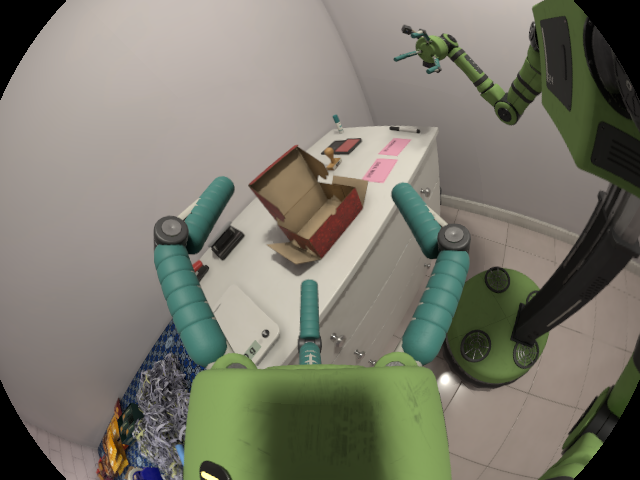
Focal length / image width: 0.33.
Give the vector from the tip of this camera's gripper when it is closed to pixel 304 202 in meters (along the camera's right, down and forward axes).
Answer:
(-0.035, -0.089, 0.408)

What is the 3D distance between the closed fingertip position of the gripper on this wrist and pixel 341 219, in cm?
34.4

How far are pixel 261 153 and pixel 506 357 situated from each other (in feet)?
4.215

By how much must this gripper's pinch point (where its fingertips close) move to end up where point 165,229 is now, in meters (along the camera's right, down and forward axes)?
(-0.049, 0.004, -0.070)

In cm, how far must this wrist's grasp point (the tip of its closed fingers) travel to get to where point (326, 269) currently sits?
32.0

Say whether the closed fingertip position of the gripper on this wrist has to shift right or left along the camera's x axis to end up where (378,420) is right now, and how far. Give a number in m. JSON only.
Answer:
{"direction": "right", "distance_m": 0.016}

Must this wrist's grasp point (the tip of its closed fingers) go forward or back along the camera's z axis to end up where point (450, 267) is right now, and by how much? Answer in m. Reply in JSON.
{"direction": "back", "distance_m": 0.066}

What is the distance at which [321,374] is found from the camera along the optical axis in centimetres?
3.3

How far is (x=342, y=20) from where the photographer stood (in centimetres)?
70.7

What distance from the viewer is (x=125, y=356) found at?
19.63 inches

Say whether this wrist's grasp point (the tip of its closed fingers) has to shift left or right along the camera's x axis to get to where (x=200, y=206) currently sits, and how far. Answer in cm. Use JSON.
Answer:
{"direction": "left", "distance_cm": 4.6}

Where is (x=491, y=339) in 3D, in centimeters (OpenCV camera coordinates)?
(68.4, 39.7, 57.5)

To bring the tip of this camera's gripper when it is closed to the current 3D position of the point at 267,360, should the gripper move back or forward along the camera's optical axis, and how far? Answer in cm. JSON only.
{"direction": "forward", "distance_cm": 22.2}

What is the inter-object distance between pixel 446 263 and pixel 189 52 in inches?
35.14

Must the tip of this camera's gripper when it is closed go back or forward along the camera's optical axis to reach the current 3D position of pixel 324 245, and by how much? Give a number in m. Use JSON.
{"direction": "forward", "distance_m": 0.325}

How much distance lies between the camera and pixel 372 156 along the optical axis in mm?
662

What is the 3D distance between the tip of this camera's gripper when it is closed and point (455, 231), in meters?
0.083

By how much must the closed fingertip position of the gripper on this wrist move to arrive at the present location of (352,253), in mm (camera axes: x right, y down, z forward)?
(74, 37, 311)

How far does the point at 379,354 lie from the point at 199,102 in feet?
4.191

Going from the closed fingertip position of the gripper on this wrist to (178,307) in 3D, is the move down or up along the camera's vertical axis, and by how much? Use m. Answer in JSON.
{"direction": "down", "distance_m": 0.028}
